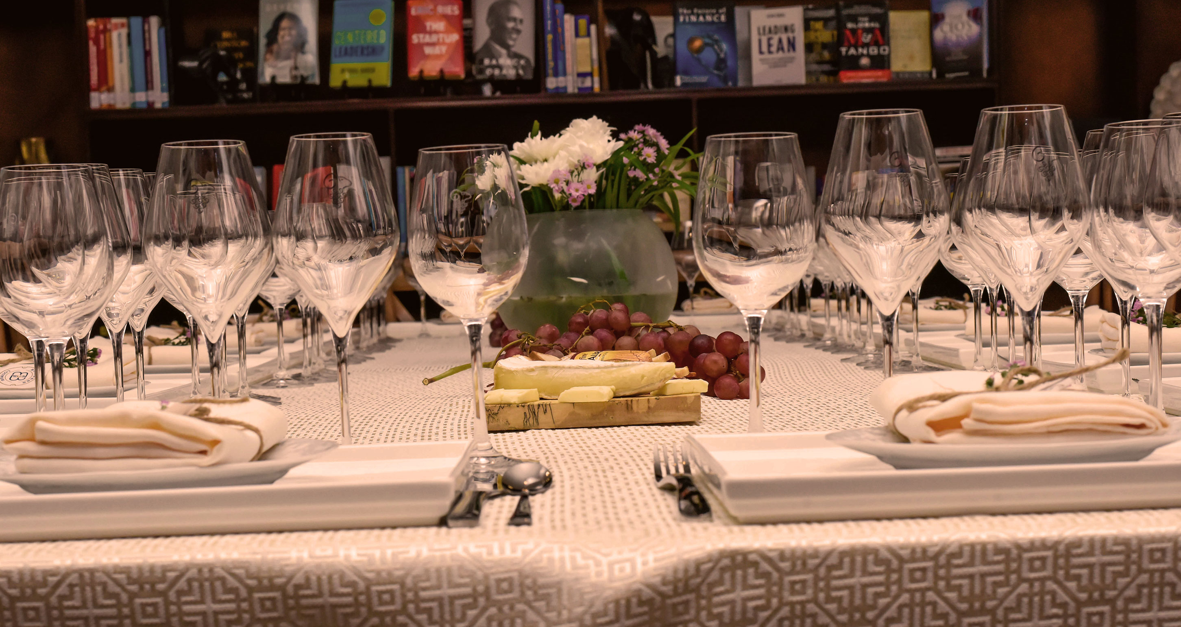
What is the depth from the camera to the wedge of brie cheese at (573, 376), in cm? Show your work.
Edges: (493, 370), (673, 377)
Actual span across the view ≈ 15.9 cm
Span in the image = √((673 − 493)² + (377 − 370)²) = 180 px
Focal length ≈ 950 px
Depth = focal length × actual span / span in the image = 950 × 15.9 / 180 = 83.9 cm
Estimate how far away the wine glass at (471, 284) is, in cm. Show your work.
Edges: (483, 143), (483, 471)
Actual span across the view ≈ 22.9 cm
Span in the image = 471 − 143 = 328 px
Depth = focal length × actual span / span in the image = 950 × 22.9 / 328 = 66.3 cm
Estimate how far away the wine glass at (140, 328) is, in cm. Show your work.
Edges: (157, 282), (137, 398)
Actual span across the view ≈ 13.3 cm
Span in the image = √((157 − 137)² + (398 − 282)²) = 118 px
Depth = focal length × actual span / span in the image = 950 × 13.3 / 118 = 107.1 cm
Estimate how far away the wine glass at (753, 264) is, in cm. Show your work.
Edges: (753, 131), (753, 431)
Actual span across the view ≈ 21.7 cm
Span in the image = 431 − 131 = 300 px
Depth = focal length × actual span / span in the image = 950 × 21.7 / 300 = 68.7 cm
